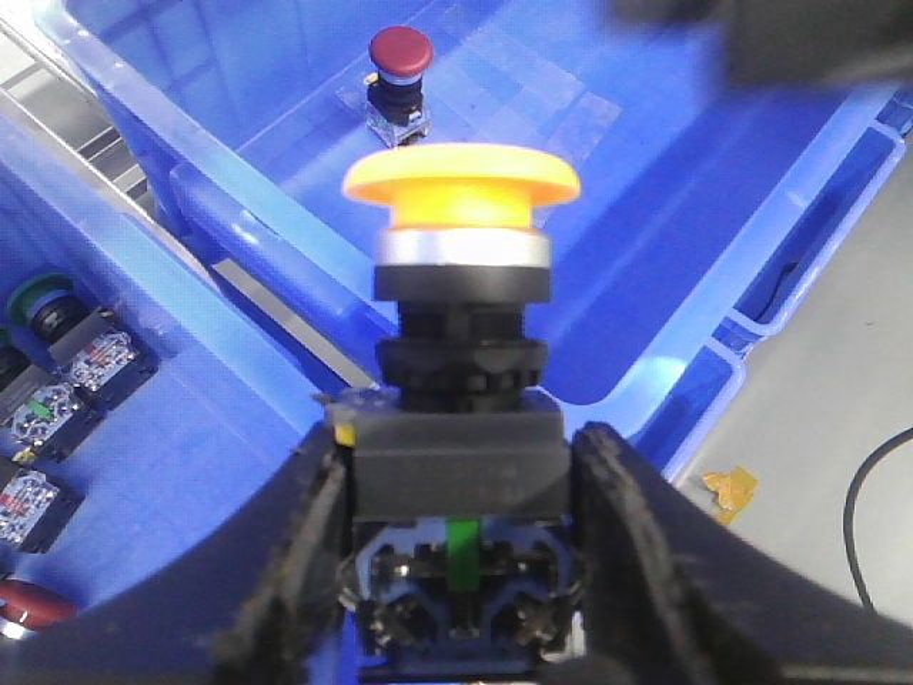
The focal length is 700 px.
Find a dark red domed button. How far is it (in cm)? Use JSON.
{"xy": [401, 50], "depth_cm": 42.1}
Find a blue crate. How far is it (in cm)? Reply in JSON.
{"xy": [233, 96], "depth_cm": 43.5}
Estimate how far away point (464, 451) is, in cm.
9.0
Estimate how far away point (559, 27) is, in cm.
54.7
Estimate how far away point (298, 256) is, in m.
0.294
